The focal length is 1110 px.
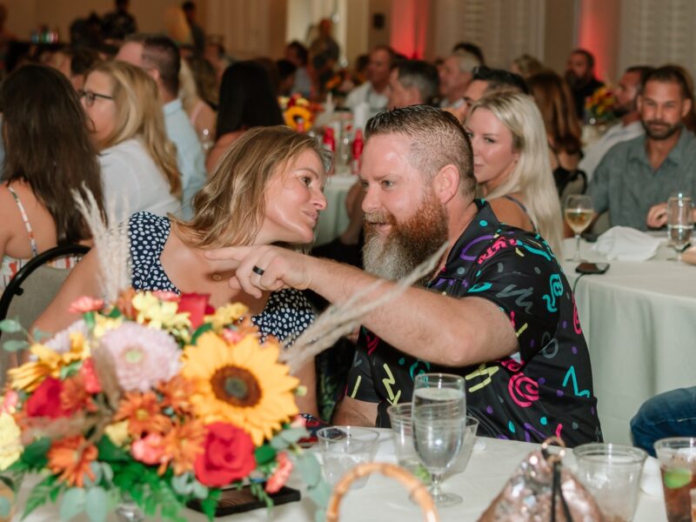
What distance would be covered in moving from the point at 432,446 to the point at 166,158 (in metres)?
2.98

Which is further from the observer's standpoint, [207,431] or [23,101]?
[23,101]

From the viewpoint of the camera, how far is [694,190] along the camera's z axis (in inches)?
207

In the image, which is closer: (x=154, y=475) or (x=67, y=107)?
(x=154, y=475)

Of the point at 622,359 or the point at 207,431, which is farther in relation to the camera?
the point at 622,359

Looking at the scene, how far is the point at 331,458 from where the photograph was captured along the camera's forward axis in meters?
1.69

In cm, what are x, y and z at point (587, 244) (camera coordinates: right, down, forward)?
(94, -7, 435)

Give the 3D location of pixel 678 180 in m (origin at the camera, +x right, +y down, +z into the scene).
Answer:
(1.59, -0.39, 5.33)

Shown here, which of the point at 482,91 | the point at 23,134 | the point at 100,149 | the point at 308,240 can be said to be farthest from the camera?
the point at 482,91

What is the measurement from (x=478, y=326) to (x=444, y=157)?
1.78 ft

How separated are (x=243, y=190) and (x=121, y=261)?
122 cm

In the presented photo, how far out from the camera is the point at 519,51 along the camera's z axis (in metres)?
12.6

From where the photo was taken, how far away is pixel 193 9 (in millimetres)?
16283

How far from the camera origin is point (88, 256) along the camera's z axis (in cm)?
265

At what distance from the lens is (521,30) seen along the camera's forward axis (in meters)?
12.6

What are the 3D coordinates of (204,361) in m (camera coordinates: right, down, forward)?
(-0.17, 0.12, 1.30)

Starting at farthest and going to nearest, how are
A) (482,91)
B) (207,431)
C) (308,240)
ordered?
(482,91) > (308,240) > (207,431)

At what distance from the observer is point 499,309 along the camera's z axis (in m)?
2.08

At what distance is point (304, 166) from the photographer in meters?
2.60

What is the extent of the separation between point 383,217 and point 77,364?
1.17 meters

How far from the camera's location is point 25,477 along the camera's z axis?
69.8 inches

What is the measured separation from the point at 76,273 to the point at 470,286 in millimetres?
961

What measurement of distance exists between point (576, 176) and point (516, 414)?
381 cm
